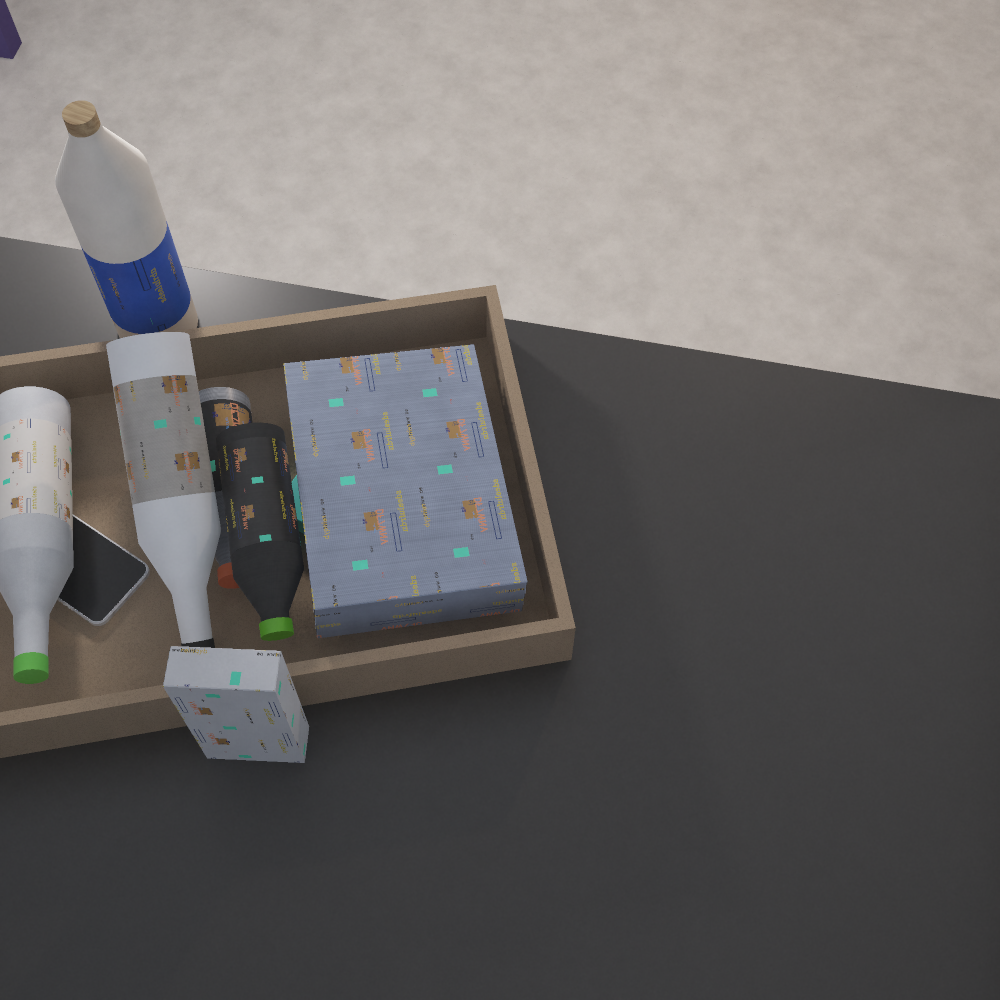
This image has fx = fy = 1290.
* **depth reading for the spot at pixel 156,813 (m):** 1.16
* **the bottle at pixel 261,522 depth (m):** 1.18
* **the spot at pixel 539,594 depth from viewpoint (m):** 1.27
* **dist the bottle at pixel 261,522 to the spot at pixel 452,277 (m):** 1.46
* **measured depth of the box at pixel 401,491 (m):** 1.23
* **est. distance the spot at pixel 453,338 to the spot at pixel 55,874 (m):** 0.67
